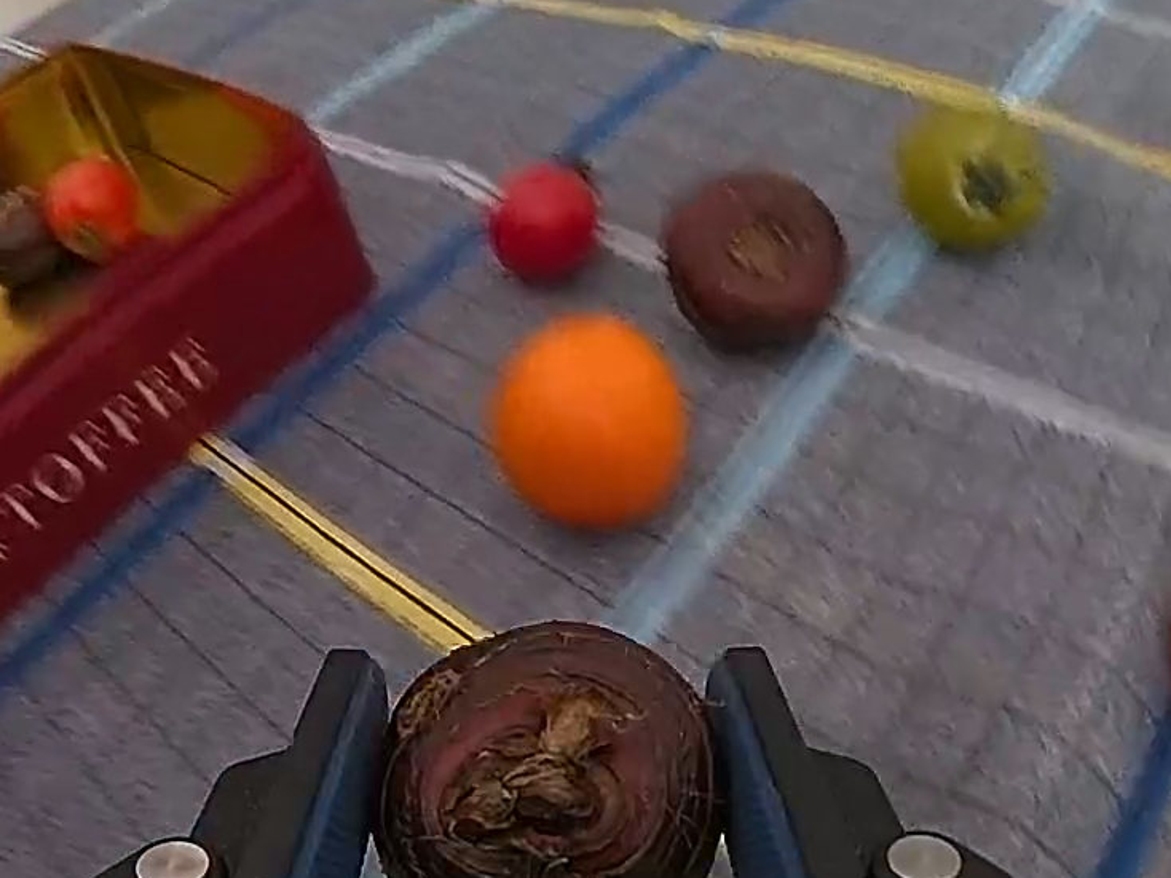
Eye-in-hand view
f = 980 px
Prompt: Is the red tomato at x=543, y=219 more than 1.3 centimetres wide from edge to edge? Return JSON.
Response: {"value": true}

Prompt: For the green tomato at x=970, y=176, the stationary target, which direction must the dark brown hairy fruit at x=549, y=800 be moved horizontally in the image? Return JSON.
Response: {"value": "right"}

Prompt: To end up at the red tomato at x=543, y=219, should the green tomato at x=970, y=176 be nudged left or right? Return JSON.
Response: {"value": "left"}

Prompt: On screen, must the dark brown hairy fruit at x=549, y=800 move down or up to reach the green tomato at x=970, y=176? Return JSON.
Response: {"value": "up"}

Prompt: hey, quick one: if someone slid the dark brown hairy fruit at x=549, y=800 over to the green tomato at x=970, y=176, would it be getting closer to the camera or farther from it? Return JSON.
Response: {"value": "farther"}

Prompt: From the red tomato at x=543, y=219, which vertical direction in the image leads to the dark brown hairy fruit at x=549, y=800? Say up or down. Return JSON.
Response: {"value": "down"}

